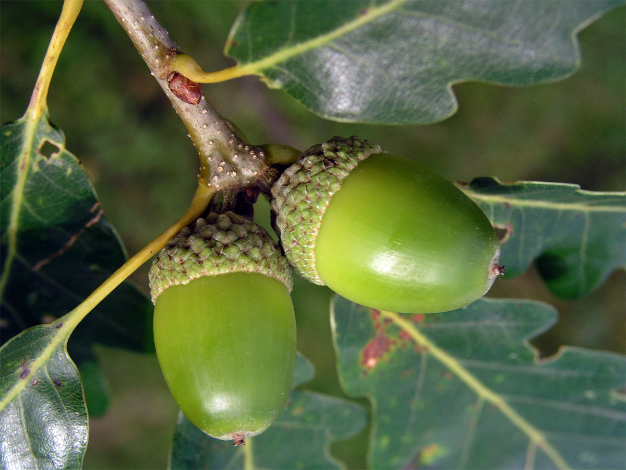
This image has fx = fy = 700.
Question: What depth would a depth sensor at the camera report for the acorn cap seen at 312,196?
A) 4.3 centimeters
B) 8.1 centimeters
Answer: B) 8.1 centimeters

